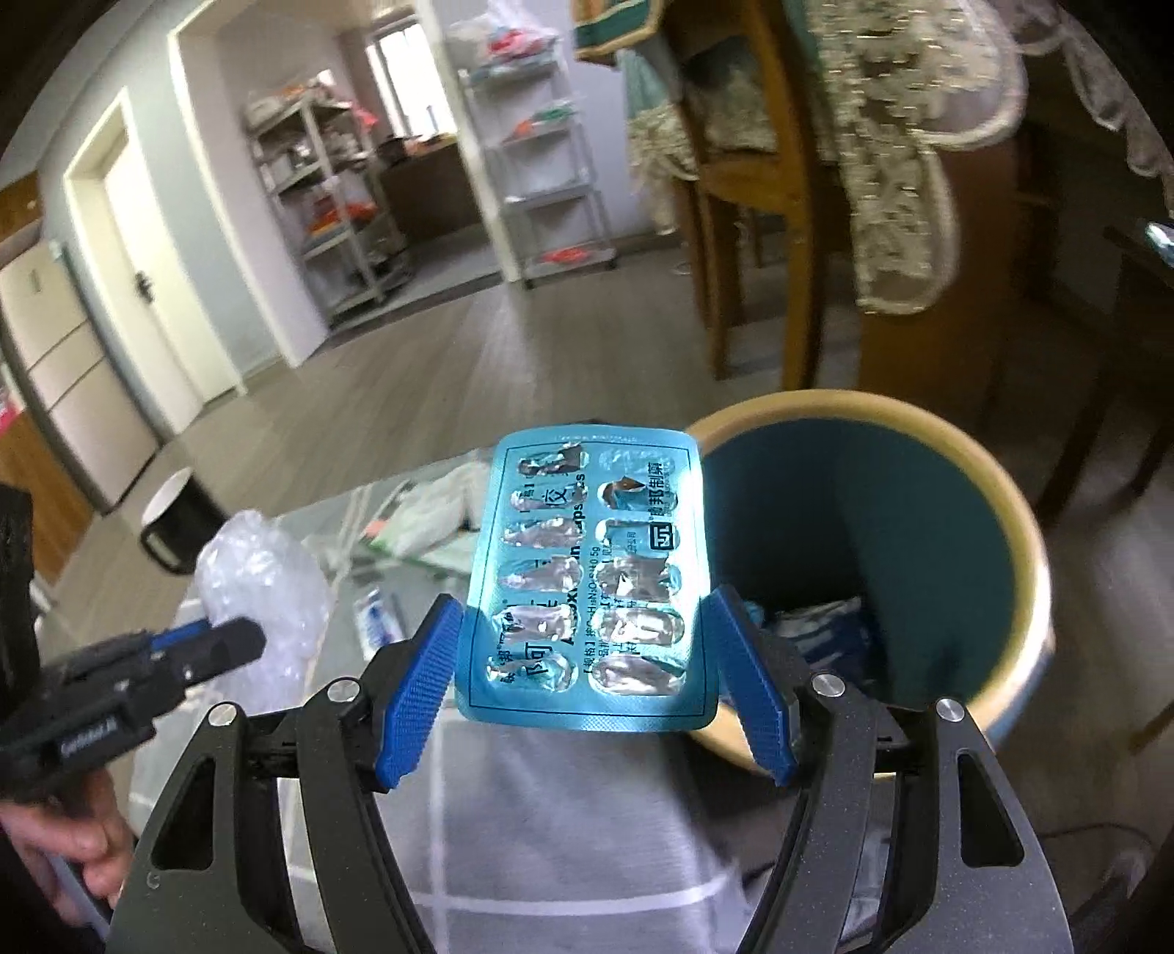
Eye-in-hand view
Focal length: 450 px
In reality, the emptied teal blister pack is 6.6 cm wide.
